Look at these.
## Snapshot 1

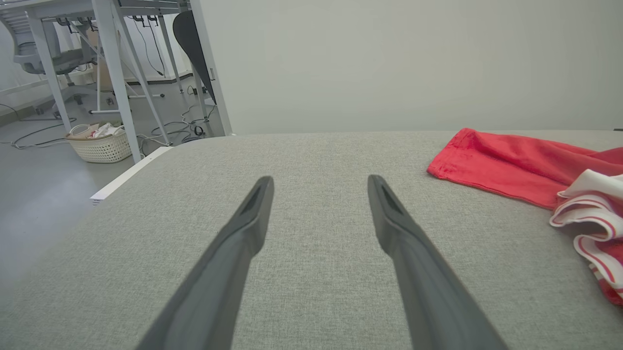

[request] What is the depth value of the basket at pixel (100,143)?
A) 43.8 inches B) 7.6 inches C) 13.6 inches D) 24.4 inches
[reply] A
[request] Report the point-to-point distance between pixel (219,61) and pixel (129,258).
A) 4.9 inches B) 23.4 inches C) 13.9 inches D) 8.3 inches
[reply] B
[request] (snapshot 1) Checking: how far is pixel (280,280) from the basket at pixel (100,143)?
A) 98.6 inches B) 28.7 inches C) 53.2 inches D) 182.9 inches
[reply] C
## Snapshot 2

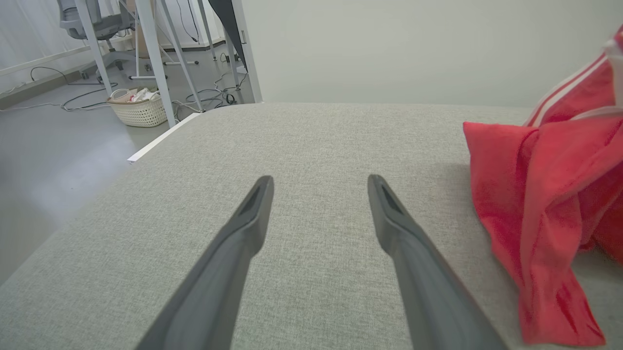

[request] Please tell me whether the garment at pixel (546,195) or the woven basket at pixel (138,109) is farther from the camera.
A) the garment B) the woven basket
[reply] B
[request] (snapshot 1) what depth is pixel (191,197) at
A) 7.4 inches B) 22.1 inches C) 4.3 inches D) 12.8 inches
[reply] D
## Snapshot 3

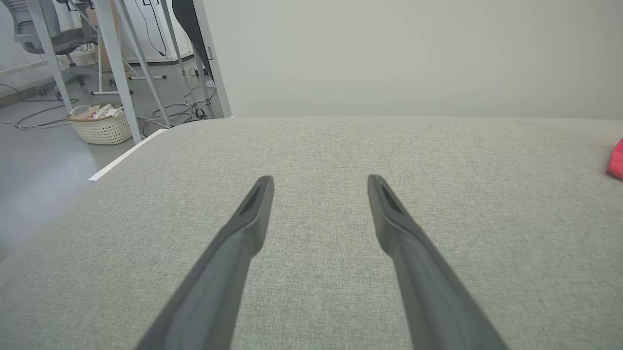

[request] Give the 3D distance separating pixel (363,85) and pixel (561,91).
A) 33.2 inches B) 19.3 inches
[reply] B
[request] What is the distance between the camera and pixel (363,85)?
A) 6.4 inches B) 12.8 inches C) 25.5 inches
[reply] C
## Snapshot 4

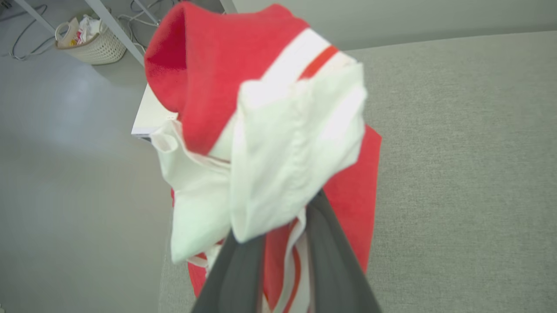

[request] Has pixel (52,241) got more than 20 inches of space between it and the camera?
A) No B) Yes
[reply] B
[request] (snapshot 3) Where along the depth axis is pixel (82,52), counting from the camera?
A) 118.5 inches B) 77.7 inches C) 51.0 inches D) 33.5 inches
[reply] B
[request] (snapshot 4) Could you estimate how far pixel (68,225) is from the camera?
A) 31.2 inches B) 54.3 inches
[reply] A
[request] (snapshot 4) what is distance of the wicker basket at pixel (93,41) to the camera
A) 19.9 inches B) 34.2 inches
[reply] B
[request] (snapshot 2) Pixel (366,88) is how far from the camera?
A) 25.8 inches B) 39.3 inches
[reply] A
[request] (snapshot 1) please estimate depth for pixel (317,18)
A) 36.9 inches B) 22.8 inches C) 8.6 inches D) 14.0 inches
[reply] B
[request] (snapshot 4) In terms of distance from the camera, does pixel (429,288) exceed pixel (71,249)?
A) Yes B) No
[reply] B
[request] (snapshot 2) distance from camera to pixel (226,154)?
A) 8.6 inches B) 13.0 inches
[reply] B
